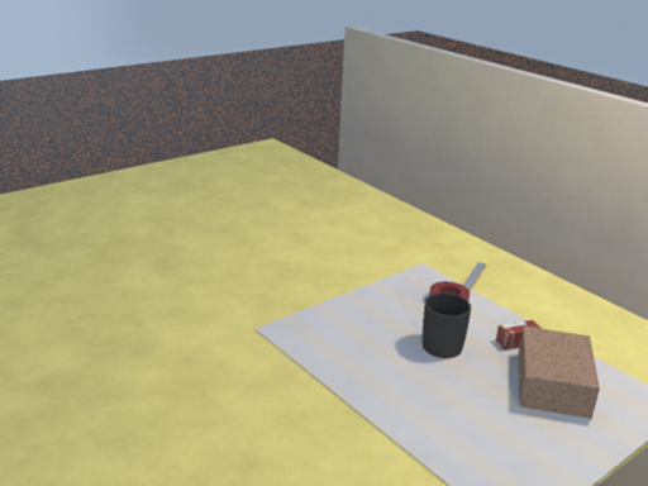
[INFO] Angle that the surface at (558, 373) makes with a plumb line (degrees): 89 degrees
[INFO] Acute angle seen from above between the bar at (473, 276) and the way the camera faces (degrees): 26 degrees
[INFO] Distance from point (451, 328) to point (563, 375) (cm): 14.6 cm
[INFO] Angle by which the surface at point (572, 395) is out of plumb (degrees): 0 degrees
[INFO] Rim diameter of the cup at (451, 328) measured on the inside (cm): 5.4 cm
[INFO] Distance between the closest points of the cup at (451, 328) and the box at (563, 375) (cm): 6.8 cm
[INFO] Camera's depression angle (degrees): 27 degrees
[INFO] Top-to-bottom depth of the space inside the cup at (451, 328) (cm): 6.2 cm
